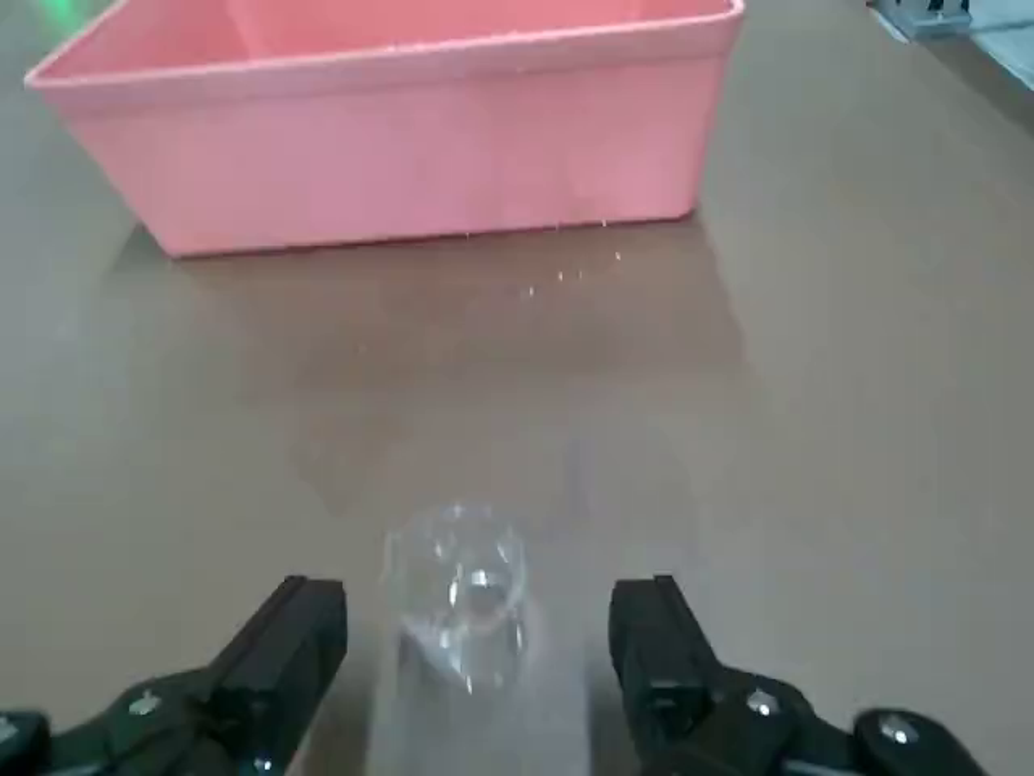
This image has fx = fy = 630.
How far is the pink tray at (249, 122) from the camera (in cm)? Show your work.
Actual span ≈ 30.1 cm
Opposite edges: (68, 127), (710, 127)
Apparent span = 710 - 68 = 642 px
Depth = focal length × actual span / apparent span = 630 × 30.1 / 642 = 29.5 cm
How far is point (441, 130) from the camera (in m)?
0.291
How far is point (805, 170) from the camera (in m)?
0.359
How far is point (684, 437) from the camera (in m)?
0.245
